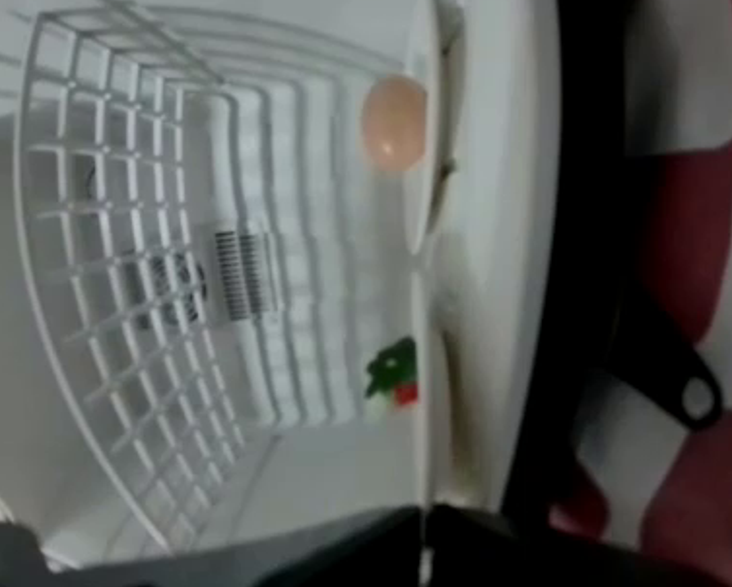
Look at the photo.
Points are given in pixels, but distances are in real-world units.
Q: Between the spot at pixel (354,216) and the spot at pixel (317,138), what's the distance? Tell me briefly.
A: Close to 3.0 inches.
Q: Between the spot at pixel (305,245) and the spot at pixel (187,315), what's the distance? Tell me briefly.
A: Close to 4.7 inches.
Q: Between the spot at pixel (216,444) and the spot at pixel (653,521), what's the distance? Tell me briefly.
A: Close to 12.5 inches.
